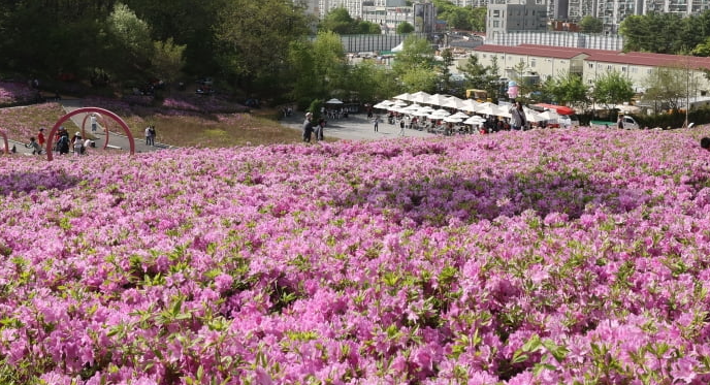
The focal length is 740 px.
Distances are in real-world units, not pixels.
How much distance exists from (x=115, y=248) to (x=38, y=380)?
2559 mm

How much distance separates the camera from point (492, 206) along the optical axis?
8.25m

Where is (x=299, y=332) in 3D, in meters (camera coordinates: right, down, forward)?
(-0.34, 0.86, 4.60)

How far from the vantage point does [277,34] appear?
56.0m

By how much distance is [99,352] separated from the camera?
14.9 ft

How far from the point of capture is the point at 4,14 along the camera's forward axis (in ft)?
150

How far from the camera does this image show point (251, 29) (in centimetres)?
5571

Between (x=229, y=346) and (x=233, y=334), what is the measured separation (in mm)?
166

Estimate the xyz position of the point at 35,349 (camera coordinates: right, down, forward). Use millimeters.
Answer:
(-1980, 970, 4599)

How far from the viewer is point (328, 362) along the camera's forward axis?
4328 millimetres

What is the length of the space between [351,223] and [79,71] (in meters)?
44.7

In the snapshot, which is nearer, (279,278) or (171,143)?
(279,278)

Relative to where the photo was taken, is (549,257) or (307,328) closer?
(307,328)

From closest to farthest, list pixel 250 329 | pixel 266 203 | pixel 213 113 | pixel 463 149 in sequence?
pixel 250 329 < pixel 266 203 < pixel 463 149 < pixel 213 113

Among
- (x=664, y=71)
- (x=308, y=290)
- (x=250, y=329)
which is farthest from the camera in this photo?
(x=664, y=71)

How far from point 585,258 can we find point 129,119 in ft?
118

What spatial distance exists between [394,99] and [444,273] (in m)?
51.1

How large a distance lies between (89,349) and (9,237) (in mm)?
3592

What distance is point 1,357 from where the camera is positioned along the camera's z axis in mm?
4623

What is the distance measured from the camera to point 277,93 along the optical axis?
186ft

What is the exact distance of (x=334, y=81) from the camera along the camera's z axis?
2366 inches

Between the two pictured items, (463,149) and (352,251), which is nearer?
(352,251)

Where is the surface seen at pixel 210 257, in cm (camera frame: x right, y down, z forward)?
(-119, 53, 611)
